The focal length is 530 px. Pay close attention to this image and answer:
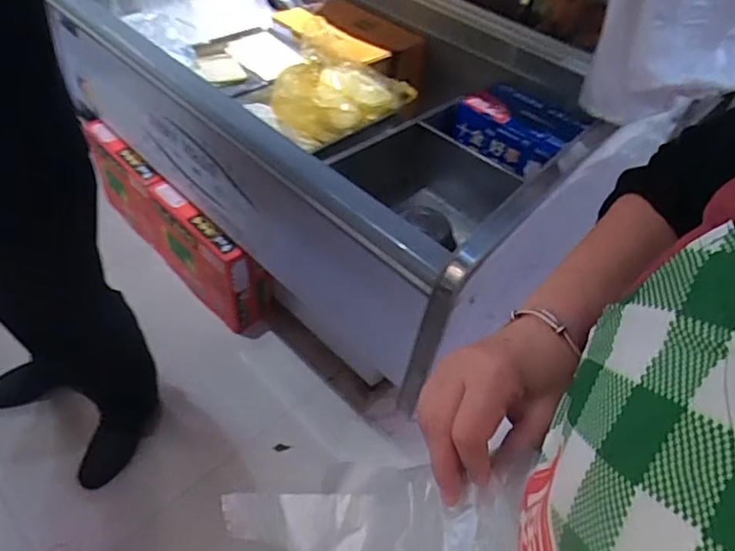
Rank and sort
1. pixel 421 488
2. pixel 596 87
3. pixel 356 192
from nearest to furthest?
pixel 421 488 → pixel 596 87 → pixel 356 192

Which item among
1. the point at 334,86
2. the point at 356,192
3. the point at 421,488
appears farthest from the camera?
the point at 334,86

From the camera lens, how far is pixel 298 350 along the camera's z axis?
1551 mm

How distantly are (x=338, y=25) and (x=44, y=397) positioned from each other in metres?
1.37

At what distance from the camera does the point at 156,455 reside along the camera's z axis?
1294 mm

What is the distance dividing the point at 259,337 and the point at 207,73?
0.82 metres

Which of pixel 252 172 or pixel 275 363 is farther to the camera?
pixel 275 363

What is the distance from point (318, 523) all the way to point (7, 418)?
1284 millimetres

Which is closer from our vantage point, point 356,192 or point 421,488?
point 421,488

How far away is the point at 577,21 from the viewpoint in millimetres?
1289

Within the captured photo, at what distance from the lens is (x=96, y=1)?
4.967 feet

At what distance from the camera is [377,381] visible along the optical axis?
1471 mm

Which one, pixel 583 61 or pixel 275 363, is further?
pixel 275 363

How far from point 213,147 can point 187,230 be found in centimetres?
31.4

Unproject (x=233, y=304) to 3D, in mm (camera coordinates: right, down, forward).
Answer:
(-387, 85, 1501)

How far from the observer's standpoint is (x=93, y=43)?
4.993 ft

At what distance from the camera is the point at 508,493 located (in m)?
0.31

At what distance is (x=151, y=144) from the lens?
1.53 m

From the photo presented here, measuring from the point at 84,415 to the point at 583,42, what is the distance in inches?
61.84

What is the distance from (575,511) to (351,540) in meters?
0.27

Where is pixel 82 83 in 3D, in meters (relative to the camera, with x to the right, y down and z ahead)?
(-0.960, -0.644, 1.728)

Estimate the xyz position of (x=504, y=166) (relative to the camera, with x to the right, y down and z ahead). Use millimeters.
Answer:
(331, -266, 1297)

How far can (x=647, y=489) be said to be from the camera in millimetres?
185
